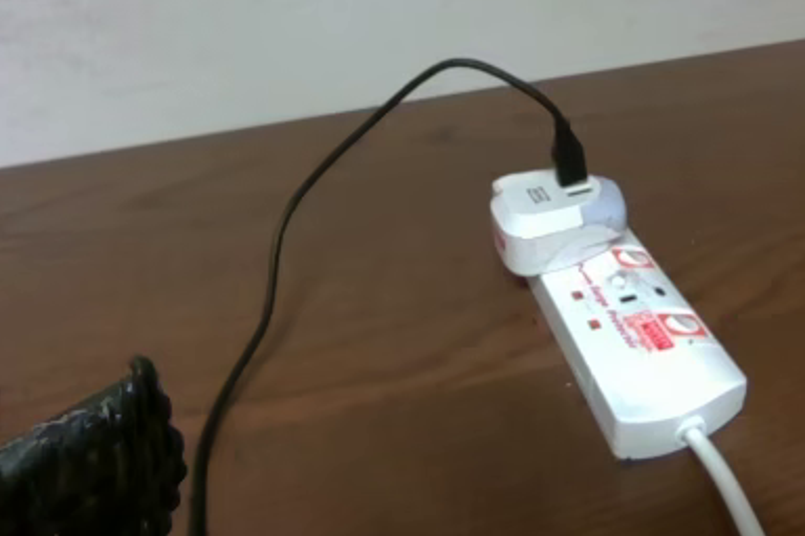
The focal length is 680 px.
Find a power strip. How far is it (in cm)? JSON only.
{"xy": [659, 375], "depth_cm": 28.6}
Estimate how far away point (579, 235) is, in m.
0.351
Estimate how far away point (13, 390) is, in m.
0.346
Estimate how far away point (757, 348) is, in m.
0.329
